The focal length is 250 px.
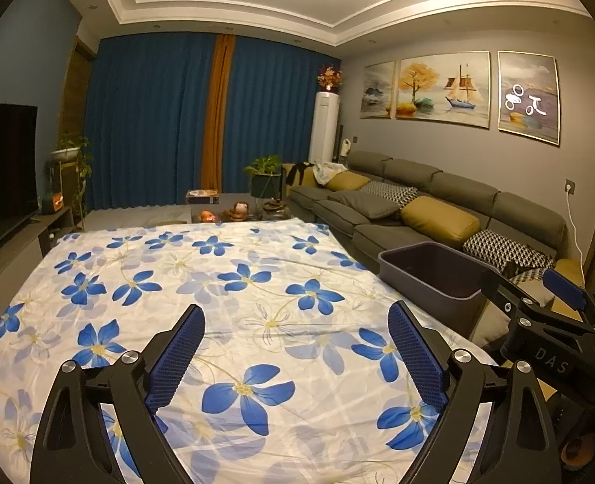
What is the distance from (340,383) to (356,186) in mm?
2418

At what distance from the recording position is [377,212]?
6.274 ft

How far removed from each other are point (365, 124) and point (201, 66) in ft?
7.701

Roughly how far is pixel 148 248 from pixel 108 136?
306.3cm

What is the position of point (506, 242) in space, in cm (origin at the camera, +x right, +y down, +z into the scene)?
(134.3, 0.4, 116.7)

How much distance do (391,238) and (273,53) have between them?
307.8 centimetres

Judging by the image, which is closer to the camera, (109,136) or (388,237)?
(388,237)

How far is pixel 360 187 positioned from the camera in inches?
97.57

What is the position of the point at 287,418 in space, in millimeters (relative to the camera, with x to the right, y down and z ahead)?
(-10, 182, 209)

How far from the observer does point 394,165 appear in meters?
2.386

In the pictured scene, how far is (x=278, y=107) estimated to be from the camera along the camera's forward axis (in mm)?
3154

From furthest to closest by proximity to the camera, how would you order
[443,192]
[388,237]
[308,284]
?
[443,192] → [388,237] → [308,284]

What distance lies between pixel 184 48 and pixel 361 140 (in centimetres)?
276.5

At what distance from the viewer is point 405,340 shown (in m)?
0.092

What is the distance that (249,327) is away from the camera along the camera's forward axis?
0.335m

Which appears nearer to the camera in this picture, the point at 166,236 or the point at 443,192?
the point at 166,236

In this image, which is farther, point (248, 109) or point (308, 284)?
point (248, 109)

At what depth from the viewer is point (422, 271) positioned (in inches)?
23.72

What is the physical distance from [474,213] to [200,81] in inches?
134.43

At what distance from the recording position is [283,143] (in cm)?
339.5

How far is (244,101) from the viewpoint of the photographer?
9.603 feet

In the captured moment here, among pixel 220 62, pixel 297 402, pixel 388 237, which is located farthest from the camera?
pixel 220 62

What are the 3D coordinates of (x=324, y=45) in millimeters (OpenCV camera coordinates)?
(385, -2797, 2696)
